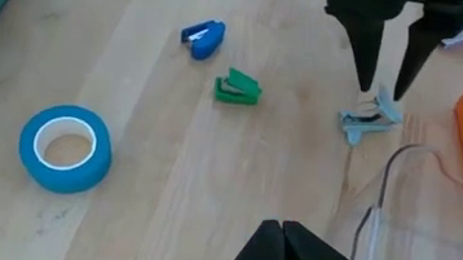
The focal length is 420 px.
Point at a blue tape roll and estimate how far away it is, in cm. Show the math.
Location: (65, 119)
Edges: (20, 148), (110, 148)
Apparent size = 110 - 20 = 90 px
Real size ≈ 6.1 cm
Distance = focal length × real size / apparent size = 420 × 6.1 / 90 = 28.5 cm
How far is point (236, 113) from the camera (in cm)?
36.7
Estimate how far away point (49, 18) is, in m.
0.365
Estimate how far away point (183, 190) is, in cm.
32.9
